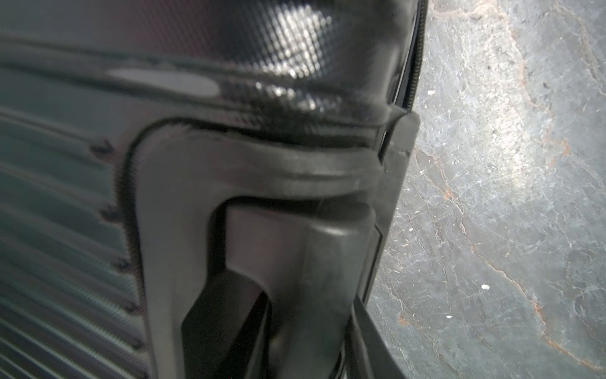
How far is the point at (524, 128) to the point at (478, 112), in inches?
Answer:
1.7 in
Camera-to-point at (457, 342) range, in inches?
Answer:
11.0 in
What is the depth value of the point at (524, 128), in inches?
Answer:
8.0 in
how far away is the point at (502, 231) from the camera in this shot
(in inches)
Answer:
9.1 in
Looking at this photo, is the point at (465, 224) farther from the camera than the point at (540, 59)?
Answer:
Yes
